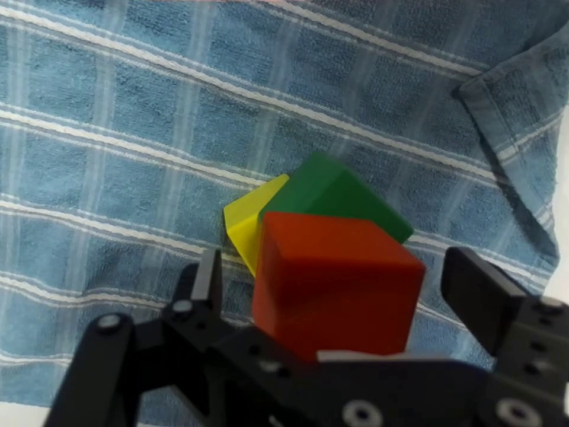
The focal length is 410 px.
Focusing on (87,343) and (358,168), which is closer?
(87,343)

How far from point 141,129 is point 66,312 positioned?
0.142 meters

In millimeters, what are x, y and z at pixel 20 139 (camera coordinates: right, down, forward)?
(-164, -46, 239)

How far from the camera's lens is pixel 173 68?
236 millimetres

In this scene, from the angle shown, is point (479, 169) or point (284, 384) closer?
point (284, 384)

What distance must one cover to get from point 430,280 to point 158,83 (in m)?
0.235

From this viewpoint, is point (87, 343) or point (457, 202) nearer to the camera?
point (87, 343)

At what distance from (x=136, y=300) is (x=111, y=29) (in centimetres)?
18.1

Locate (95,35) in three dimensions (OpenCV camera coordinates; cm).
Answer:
(-10.9, -10.2, 22.5)

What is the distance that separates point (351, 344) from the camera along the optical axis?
0.492 feet

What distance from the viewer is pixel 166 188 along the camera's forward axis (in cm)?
26.2

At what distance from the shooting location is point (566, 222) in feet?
1.058

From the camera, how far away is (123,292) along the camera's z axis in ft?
0.928

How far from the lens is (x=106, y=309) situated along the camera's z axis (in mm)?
286

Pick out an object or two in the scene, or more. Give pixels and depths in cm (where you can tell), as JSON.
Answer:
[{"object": "red block", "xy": [338, 290], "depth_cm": 14.2}, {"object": "yellow block", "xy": [249, 219], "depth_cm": 23.1}, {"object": "green block", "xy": [329, 187]}]

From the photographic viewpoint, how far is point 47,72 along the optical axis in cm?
22.9

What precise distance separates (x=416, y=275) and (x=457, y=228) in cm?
18.2

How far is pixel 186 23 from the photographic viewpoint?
23.0cm
